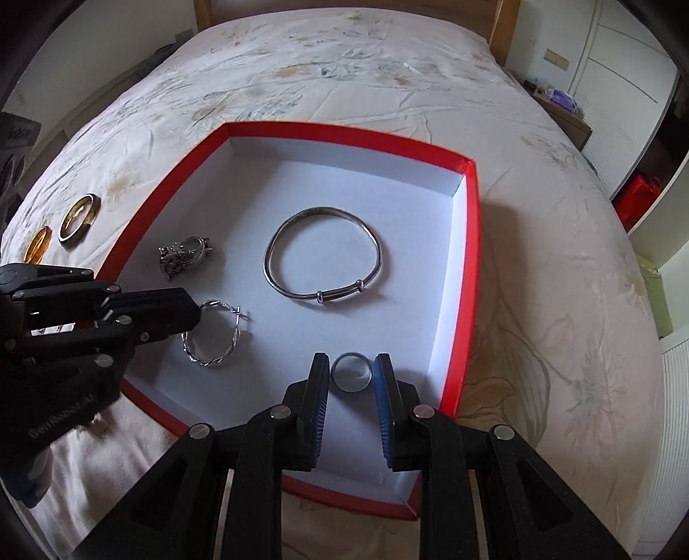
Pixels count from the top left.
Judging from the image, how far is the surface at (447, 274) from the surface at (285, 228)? 0.105m.
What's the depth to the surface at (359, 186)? 0.182m.
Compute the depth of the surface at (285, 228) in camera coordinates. 0.164m.
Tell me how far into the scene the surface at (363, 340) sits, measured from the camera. 0.134m.
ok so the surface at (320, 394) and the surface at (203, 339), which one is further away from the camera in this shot The surface at (203, 339).
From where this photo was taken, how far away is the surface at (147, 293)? 0.108m.
